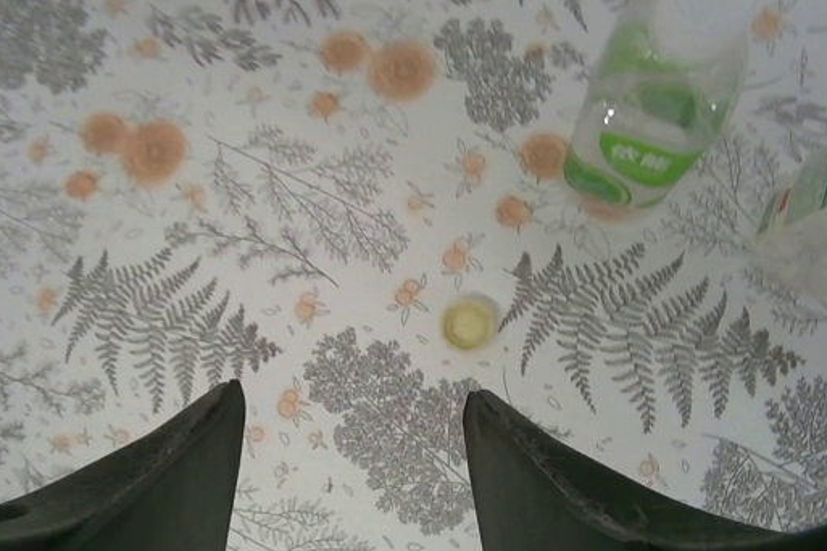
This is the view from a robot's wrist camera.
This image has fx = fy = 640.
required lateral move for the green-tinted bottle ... right
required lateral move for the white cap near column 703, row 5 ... right
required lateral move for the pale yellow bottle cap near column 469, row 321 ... right
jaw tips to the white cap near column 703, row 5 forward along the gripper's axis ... 142 millimetres
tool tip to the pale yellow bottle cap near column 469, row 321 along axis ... 155 millimetres
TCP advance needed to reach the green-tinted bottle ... 151 millimetres
